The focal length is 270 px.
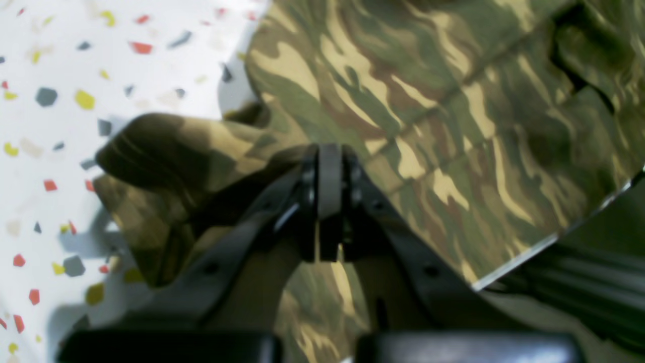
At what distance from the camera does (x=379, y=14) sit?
0.670ft

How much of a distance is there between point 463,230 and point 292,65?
0.179m

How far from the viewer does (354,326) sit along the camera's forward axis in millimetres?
198

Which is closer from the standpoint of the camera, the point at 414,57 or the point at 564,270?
the point at 414,57

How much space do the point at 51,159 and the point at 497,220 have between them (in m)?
0.325

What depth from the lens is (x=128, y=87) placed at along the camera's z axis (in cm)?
18.1

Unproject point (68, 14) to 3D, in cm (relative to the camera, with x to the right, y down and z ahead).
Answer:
(-16.8, -11.0, 17.3)

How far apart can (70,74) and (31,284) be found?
0.138 metres

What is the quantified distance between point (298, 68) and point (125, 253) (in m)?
0.169

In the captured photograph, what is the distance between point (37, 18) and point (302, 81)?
0.174m

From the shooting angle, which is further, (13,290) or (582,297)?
(582,297)

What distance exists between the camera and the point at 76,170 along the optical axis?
0.177 meters

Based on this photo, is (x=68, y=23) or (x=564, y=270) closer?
(x=68, y=23)

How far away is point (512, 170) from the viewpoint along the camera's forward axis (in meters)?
0.229

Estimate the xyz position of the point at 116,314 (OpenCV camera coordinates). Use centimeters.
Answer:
(-14.3, 8.8, 18.3)

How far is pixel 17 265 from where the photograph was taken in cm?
17.2

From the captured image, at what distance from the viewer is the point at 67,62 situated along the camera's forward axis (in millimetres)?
174

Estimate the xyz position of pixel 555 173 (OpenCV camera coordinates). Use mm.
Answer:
(195, -10, 233)

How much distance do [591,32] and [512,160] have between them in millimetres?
128

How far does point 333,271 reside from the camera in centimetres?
19.3

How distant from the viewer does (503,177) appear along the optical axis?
22.7cm
